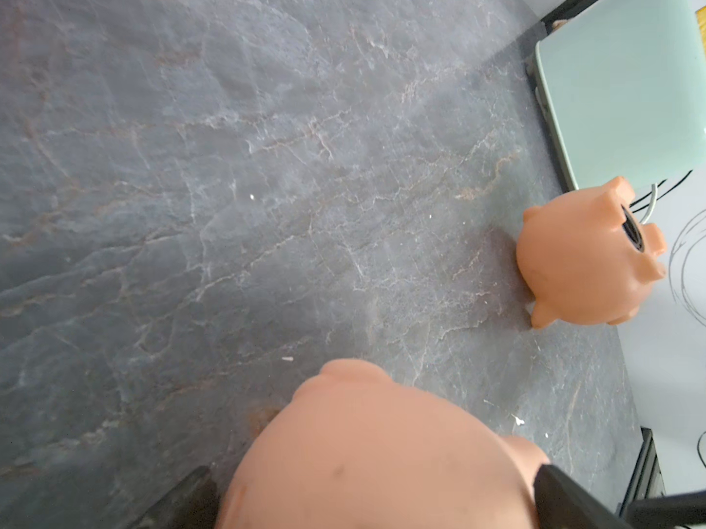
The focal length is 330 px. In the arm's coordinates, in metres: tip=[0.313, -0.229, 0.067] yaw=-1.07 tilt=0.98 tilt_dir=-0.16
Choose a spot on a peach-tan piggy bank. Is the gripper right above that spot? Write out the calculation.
Peach-tan piggy bank: at (585, 249)
Where the gripper would land: (275, 443)
Gap right in the image ≈ 0.224 m
Gap up in the image ≈ 0.118 m
Image right, in the arm's axes = (cos(yaw), sin(yaw)) = (cos(-1.07), sin(-1.07)) = (0.480, -0.877)
Image up, in the arm's axes = (-sin(yaw), cos(yaw)) = (0.877, 0.480)
Move = gap right × image right + gap up × image up = 0.224 × (0.480, -0.877) + 0.118 × (0.877, 0.480) = (0.211, -0.140) m
Target = tip + move = (0.313, -0.229) + (0.211, -0.140) = (0.524, -0.369) m
Distance to move = √(0.211² + (-0.140)²) = 0.253 m
Lined up (within 0.02 m)? 0.253 ≥ 0.02, so no
